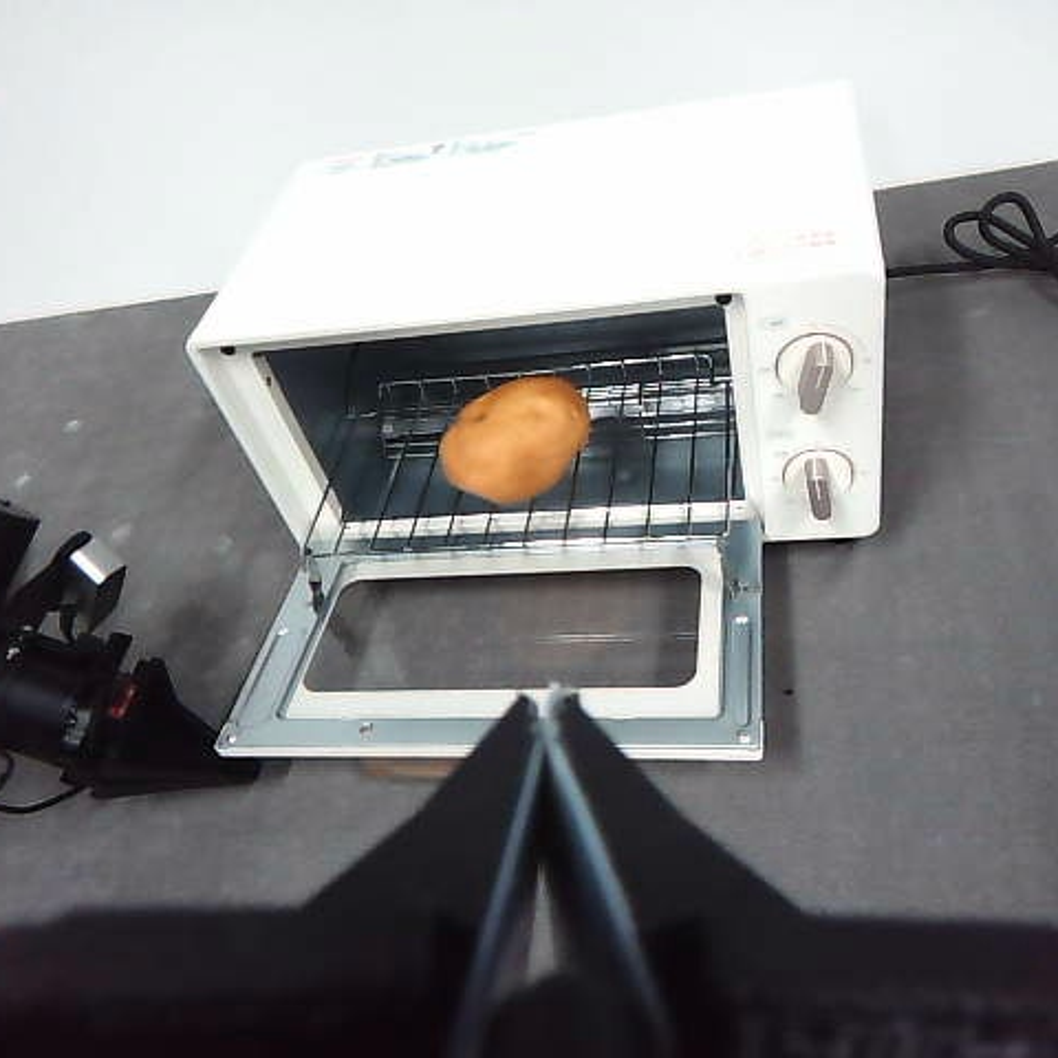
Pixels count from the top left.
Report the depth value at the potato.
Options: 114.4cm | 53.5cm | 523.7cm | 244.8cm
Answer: 53.5cm
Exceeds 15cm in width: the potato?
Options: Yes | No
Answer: No
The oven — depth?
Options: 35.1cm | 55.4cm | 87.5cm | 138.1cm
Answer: 55.4cm
